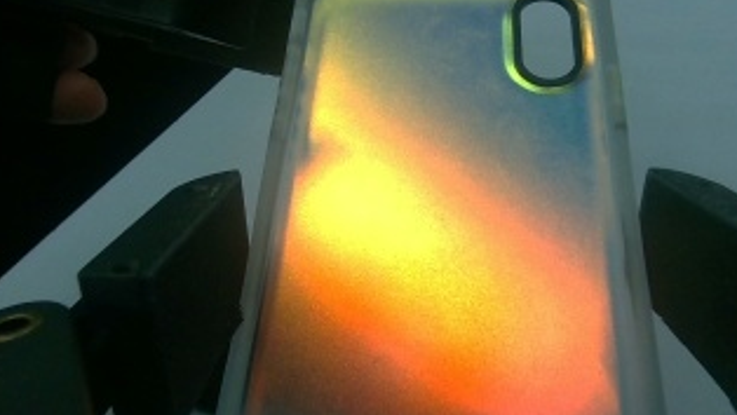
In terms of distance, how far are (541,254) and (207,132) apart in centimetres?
34.6

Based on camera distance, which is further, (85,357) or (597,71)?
(597,71)

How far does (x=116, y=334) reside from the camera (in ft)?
0.23

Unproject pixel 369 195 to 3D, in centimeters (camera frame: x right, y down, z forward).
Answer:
(0.0, -0.2, 9.6)

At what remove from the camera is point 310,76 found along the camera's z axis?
106mm

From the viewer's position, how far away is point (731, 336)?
0.07 metres

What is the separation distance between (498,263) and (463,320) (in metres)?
0.01

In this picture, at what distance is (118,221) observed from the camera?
1.194ft

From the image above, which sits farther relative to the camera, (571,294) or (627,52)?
(627,52)

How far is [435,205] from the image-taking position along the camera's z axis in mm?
94

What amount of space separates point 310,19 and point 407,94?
0.03 metres

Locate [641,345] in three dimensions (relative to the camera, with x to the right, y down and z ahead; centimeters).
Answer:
(4.6, 2.3, 8.1)

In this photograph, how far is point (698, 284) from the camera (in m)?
0.08

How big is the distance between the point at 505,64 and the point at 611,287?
4.7cm

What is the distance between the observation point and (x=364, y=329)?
88 millimetres

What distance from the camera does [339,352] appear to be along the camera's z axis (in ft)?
0.29

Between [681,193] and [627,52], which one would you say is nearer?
[681,193]

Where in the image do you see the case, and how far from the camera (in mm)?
[442,235], 92 mm
